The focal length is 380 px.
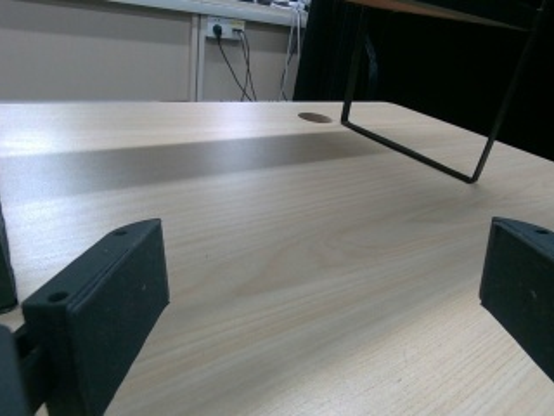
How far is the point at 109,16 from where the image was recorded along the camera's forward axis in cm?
127.1

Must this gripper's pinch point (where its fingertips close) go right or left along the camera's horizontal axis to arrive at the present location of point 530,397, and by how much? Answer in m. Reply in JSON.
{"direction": "right", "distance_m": 0.093}

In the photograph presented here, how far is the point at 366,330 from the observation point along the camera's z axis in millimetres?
180

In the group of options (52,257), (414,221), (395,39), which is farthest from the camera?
(395,39)

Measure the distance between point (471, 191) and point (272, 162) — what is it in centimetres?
19.9

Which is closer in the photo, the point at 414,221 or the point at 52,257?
the point at 52,257

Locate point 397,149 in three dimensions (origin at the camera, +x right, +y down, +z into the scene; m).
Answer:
(0.145, -0.070, 0.445)

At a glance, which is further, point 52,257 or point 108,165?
point 108,165

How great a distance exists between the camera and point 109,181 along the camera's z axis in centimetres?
27.8

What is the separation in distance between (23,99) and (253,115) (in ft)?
3.63

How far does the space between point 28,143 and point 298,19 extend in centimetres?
163.9

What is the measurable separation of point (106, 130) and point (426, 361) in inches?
13.15

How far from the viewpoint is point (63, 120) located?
37.0 cm

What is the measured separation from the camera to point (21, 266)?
7.58 inches

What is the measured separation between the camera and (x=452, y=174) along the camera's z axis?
0.39m

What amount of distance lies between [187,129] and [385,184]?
21.2cm

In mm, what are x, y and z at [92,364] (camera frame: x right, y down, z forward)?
(-32, 27, 66)

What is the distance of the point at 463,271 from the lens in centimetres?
23.5

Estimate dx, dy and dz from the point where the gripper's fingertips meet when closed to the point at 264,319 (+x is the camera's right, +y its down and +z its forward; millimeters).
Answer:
(-21, 45, 66)

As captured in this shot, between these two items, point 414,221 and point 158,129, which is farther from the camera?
point 158,129

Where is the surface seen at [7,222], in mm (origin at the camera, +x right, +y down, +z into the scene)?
(-154, 8, 221)

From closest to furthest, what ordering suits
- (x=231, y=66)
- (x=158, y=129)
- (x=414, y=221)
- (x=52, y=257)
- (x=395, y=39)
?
(x=52, y=257) → (x=414, y=221) → (x=158, y=129) → (x=395, y=39) → (x=231, y=66)

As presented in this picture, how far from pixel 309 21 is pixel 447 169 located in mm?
1451

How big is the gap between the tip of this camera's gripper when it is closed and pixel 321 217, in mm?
164

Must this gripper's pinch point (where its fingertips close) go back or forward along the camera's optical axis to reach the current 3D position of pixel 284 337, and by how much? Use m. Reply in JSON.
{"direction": "forward", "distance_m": 0.058}

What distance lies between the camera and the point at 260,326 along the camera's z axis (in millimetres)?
175

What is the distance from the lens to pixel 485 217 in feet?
1.02
